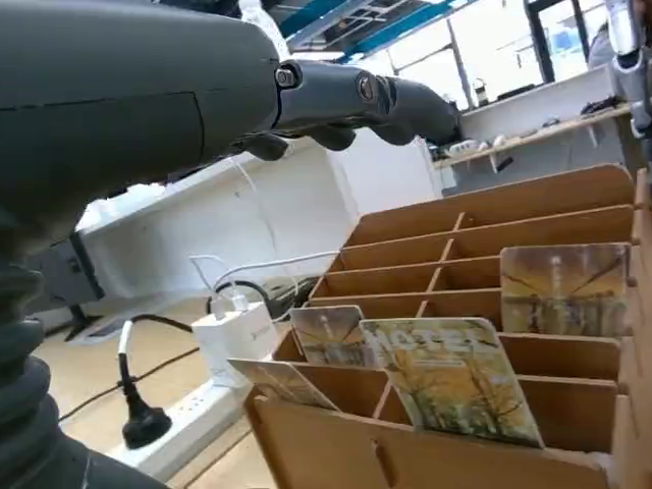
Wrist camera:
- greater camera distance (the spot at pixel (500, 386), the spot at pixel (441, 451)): The spot at pixel (441, 451).
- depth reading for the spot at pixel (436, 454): 17.8 centimetres.
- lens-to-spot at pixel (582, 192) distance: 24.1 centimetres.
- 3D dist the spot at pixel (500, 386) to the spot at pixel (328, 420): 9.8 centimetres.
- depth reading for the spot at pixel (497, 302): 21.4 centimetres.
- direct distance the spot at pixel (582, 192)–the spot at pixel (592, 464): 15.4 centimetres.
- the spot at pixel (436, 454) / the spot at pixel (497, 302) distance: 7.8 centimetres.
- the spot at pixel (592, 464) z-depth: 13.7 centimetres.
